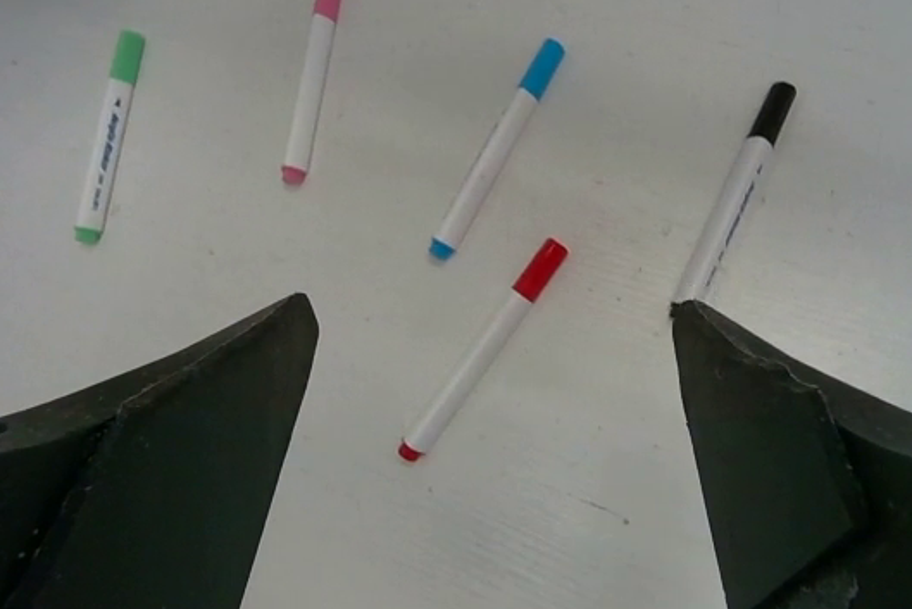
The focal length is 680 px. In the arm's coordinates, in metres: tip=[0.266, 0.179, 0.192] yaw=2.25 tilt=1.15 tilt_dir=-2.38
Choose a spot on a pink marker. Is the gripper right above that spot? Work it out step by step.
Pink marker: pixel (326, 6)
Going straight down, the gripper lands at: (575, 368)
Gap right in the image ≈ -0.130 m
Gap up in the image ≈ 0.194 m
Image right, in the arm's axes = (cos(yaw), sin(yaw)) = (cos(2.25), sin(2.25)) = (-0.628, 0.778)
Image up, in the arm's axes = (-sin(yaw), cos(yaw)) = (-0.778, -0.628)
Move = gap right × image right + gap up × image up = -0.130 × (-0.628, 0.778) + 0.194 × (-0.778, -0.628) = (-0.069, -0.223) m
Target = tip + move = (0.266, 0.179) + (-0.069, -0.223) = (0.197, -0.044) m
Length of the move = √((-0.069)² + (-0.223)²) = 0.233 m
Lined up (within 0.02 m)? 0.233 ≥ 0.02, so no
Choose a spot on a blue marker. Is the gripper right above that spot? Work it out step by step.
Blue marker: pixel (488, 166)
Going straight down, the gripper lands at: (575, 368)
Gap right in the image ≈ -0.040 m
Gap up in the image ≈ 0.097 m
Image right, in the arm's axes = (cos(yaw), sin(yaw)) = (cos(2.25), sin(2.25)) = (-0.628, 0.778)
Image up, in the arm's axes = (-sin(yaw), cos(yaw)) = (-0.778, -0.628)
Move = gap right × image right + gap up × image up = -0.040 × (-0.628, 0.778) + 0.097 × (-0.778, -0.628) = (-0.050, -0.092) m
Target = tip + move = (0.266, 0.179) + (-0.050, -0.092) = (0.216, 0.087) m
Length of the move = √((-0.050)² + (-0.092)²) = 0.105 m
Lined up (within 0.02 m)? 0.105 ≥ 0.02, so no
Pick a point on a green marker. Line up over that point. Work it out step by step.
Green marker: pixel (131, 45)
Going straight down, the gripper lands at: (575, 368)
Gap right in the image ≈ -0.251 m
Gap up in the image ≈ 0.183 m
Image right, in the arm's axes = (cos(yaw), sin(yaw)) = (cos(2.25), sin(2.25)) = (-0.628, 0.778)
Image up, in the arm's axes = (-sin(yaw), cos(yaw)) = (-0.778, -0.628)
Move = gap right × image right + gap up × image up = -0.251 × (-0.628, 0.778) + 0.183 × (-0.778, -0.628) = (0.015, -0.310) m
Target = tip + move = (0.266, 0.179) + (0.015, -0.310) = (0.281, -0.131) m
Length of the move = √(0.015² + (-0.310)²) = 0.310 m
Lined up before the move (within 0.02 m)? 0.310 ≥ 0.02, so no
